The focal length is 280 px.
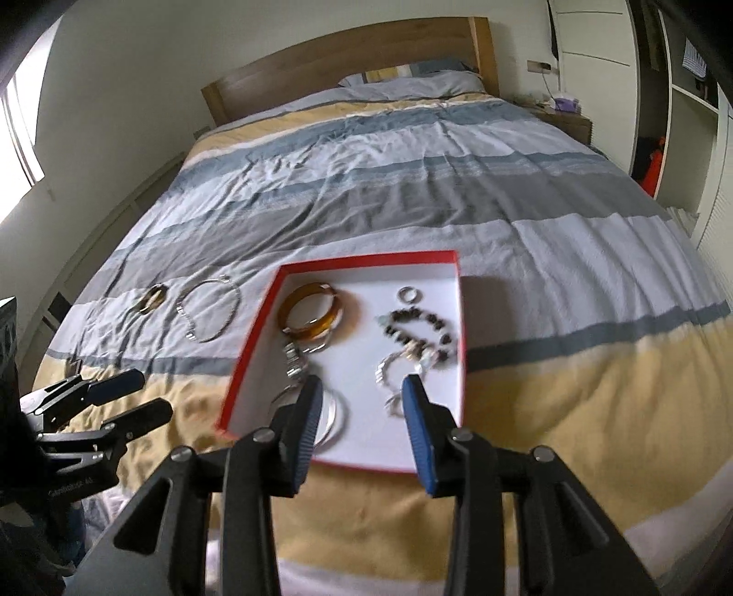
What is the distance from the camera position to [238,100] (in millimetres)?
1329

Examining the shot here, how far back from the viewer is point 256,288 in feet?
1.204

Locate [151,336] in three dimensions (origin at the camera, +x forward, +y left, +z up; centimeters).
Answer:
(36.3, 34.4, -4.5)

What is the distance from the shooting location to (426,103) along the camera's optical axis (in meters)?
0.950

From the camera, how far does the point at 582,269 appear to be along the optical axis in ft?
0.804

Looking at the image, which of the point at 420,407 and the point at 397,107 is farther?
the point at 397,107

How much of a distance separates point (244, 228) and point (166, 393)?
338 mm

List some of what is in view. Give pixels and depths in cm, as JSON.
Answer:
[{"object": "bedside table", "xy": [566, 117], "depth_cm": 95.8}]

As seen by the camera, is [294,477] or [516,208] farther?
[516,208]

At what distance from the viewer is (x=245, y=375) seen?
259 mm

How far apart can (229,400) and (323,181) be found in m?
0.480

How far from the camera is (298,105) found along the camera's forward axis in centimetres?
115.3

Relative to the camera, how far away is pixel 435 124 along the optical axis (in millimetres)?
693

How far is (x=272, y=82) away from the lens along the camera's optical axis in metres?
1.247

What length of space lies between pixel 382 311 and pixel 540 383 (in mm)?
169

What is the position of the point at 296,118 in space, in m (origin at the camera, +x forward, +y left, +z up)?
(1.103, 0.318, 0.918)

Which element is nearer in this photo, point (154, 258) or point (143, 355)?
point (143, 355)

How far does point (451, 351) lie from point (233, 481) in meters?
0.213
